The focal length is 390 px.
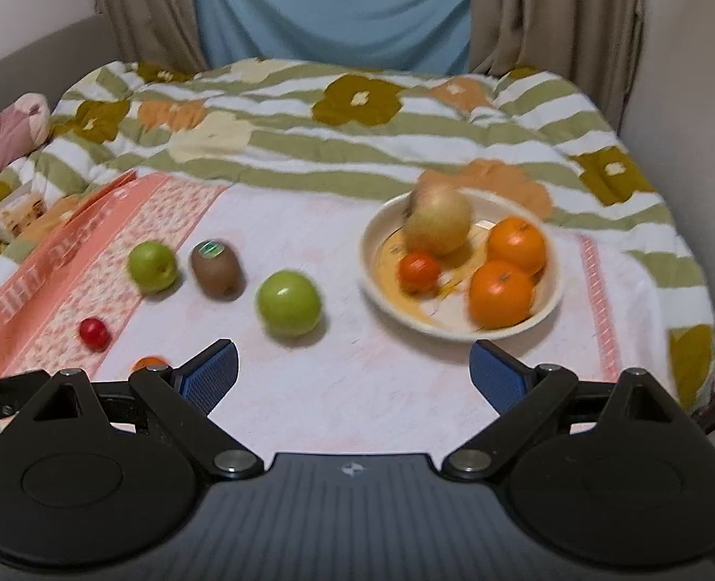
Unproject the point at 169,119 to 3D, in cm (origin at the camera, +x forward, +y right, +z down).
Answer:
(100.6, -55.7, -49.1)

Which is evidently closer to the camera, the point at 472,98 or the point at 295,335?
the point at 295,335

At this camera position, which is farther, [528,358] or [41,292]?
[41,292]

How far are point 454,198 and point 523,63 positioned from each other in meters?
1.06

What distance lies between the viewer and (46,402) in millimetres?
66

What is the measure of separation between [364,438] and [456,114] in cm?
88.5

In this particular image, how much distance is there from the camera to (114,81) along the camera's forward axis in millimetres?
1092

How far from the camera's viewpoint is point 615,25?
0.95 meters

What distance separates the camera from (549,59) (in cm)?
105.6

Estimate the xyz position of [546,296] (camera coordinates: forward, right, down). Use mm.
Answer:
(337, 173, 8)

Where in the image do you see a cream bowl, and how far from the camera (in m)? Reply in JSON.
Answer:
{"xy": [444, 332], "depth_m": 0.305}

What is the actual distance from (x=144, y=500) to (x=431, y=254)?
348 millimetres

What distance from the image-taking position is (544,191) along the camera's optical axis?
0.75 m

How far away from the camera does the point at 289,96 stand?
107.1cm

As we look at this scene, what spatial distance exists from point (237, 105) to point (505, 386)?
3.830 ft

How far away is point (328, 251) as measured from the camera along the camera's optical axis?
41.5 cm

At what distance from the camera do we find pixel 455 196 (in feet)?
1.17

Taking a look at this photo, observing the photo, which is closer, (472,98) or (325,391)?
(325,391)
